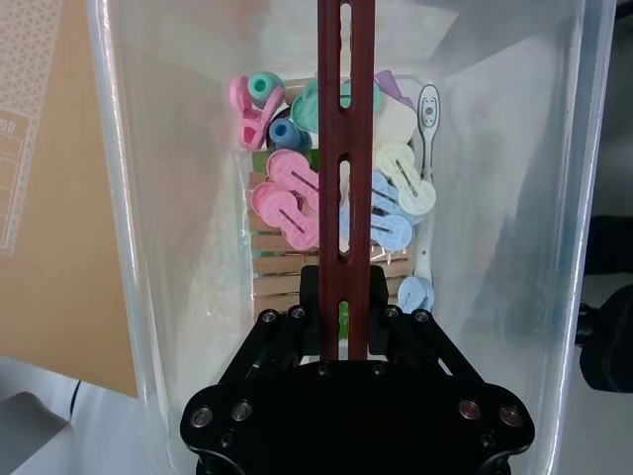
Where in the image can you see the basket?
[159, 198]

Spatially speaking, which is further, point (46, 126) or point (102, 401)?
point (102, 401)

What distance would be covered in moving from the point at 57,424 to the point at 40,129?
0.39 metres

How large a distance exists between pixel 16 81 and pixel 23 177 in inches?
4.29

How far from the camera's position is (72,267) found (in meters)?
0.47

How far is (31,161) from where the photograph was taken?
1.495 ft

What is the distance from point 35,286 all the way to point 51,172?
0.475 feet

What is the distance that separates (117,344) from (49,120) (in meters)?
0.28

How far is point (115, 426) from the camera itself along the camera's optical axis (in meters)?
0.73

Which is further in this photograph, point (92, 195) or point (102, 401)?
point (102, 401)

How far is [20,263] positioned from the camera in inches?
18.72

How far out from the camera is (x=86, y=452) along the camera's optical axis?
2.225 feet

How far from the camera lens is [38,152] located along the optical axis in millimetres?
454

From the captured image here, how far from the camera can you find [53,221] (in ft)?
1.53

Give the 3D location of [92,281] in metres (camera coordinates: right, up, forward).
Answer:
(-0.274, -0.054, 0.476)

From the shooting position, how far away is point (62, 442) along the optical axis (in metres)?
0.51

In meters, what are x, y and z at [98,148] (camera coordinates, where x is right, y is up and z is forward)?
(-0.253, 0.104, 0.451)
